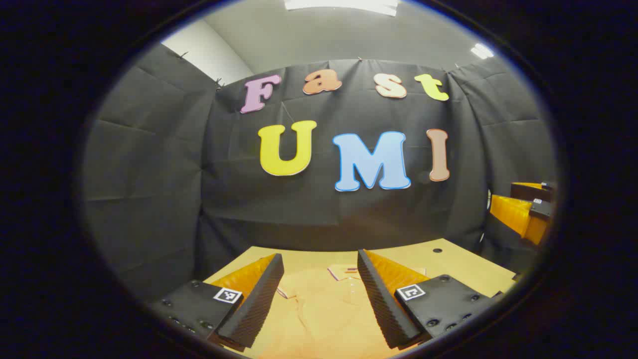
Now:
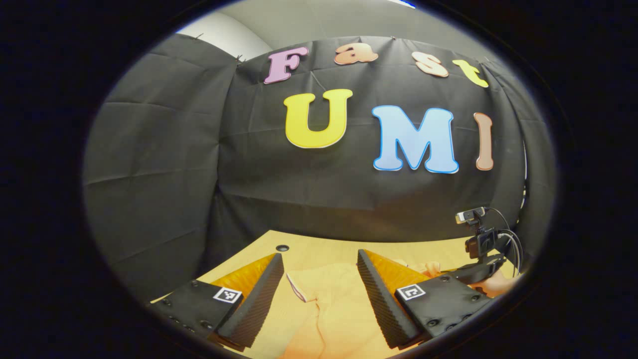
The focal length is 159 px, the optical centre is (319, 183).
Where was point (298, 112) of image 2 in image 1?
[270, 143]
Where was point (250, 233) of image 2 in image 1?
[234, 249]
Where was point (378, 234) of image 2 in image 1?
[344, 244]
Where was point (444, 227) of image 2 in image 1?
[404, 235]
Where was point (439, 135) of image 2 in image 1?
[391, 156]
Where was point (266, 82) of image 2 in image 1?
[242, 111]
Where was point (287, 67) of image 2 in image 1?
[261, 96]
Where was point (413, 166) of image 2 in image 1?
[369, 186]
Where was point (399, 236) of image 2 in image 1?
[363, 244]
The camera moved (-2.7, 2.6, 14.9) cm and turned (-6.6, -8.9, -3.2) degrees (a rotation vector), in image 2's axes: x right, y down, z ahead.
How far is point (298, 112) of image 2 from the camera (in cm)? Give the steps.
In image 1: (270, 143)
Lens distortion: too large to triangulate
Depth by eye: about 76.7 cm
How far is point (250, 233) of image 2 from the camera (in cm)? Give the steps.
In image 1: (234, 249)
Lens distortion: too large to triangulate
Depth by eye: about 86.0 cm
